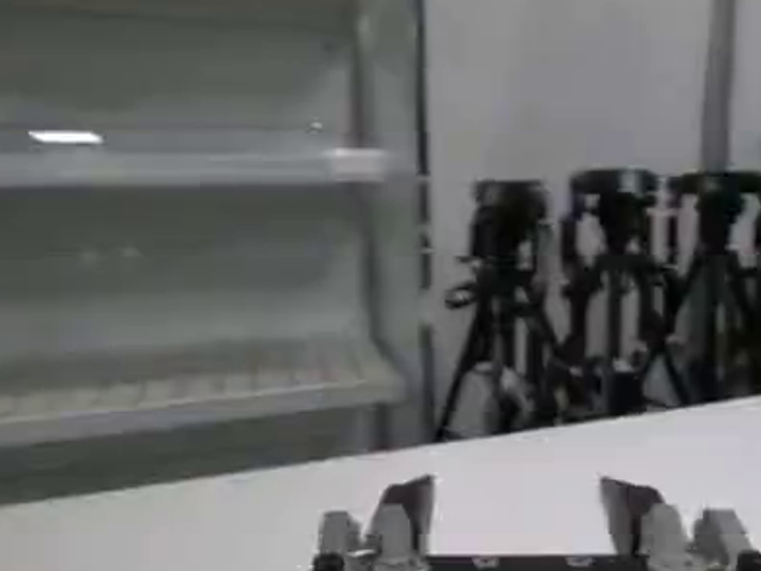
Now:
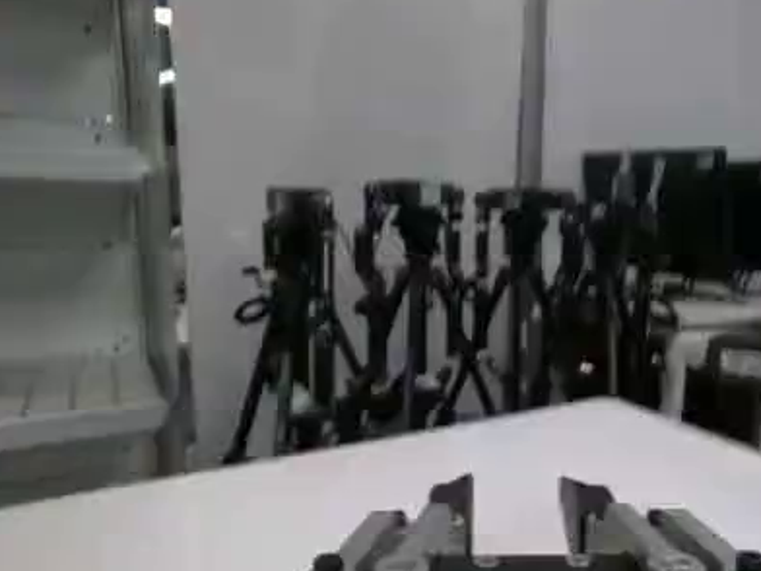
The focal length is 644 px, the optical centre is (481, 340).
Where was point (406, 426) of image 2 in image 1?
[604, 408]
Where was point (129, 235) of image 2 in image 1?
[358, 228]
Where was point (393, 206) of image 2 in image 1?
[592, 195]
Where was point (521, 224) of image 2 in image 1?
[714, 208]
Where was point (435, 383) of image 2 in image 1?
[627, 367]
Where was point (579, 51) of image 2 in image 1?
out of view
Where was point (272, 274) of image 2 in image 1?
[479, 262]
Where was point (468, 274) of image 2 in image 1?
[659, 259]
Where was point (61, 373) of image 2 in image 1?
[308, 351]
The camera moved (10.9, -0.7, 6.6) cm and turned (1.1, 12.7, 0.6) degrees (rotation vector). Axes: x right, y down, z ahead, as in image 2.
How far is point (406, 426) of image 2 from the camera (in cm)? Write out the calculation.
In image 1: (604, 408)
Lens distortion: small
Without the rotation = (604, 408) rotated by (-1.1, -12.7, -0.6) degrees = (461, 419)
Parallax in x = 461 - 406 = 55 px
Pixels from centre = 461 - 481 = -20 px
Depth = (focal length · move right - pixels from centre · move ahead) / parallax = (644 · 10.9 - (-20) · 6.6) / 55 = (7019.6 - (-132)) / 55 = 7151.6 / 55 = 130.0 cm
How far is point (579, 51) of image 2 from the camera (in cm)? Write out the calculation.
In image 1: out of view, so can't triangulate
Depth ≈ 193.6 cm
